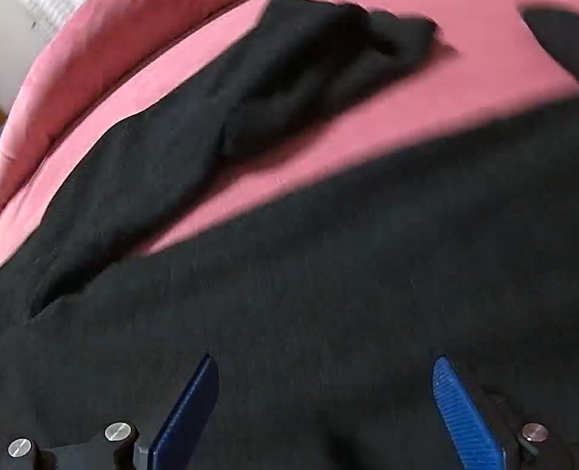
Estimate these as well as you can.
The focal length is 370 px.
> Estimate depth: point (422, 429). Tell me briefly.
Depth: 12.8 centimetres.
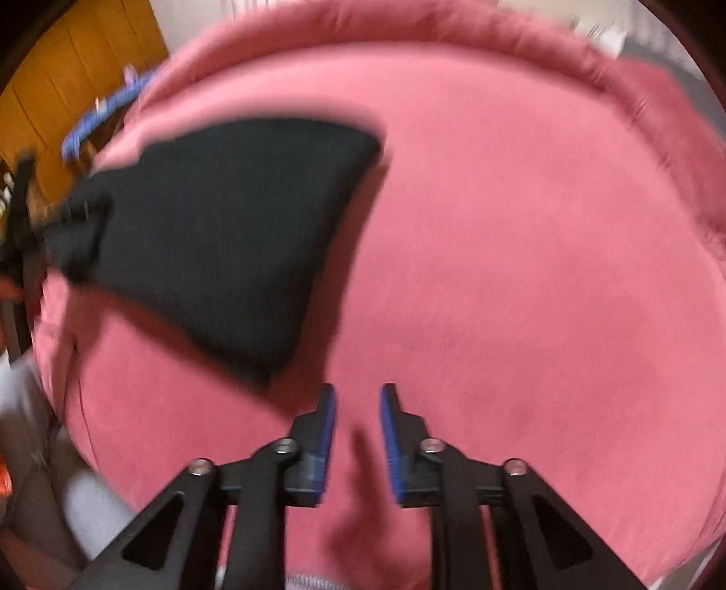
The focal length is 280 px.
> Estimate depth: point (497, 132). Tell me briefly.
Depth: 25.9 centimetres.
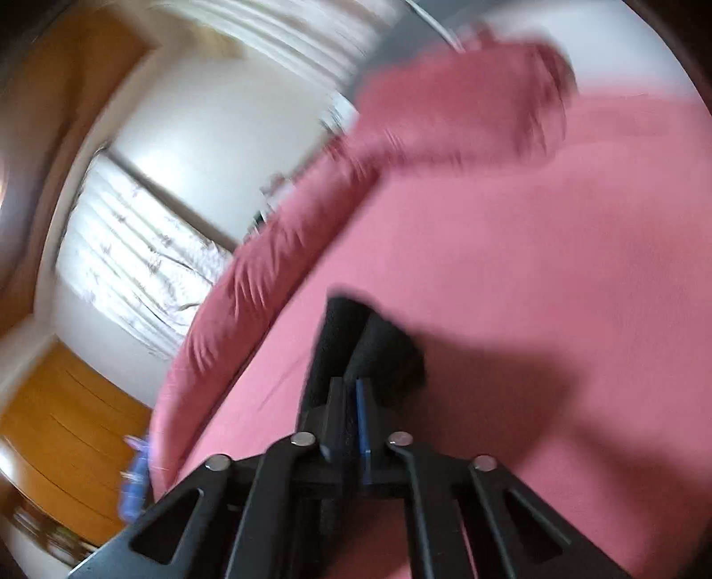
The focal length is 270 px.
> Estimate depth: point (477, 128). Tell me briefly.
Depth: 43.0 centimetres.
